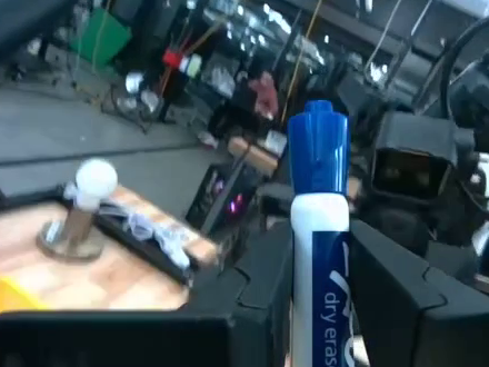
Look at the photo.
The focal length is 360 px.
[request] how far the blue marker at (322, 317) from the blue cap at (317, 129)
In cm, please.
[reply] 4.9
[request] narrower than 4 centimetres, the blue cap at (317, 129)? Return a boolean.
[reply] true
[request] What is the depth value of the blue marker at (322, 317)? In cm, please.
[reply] 9.0
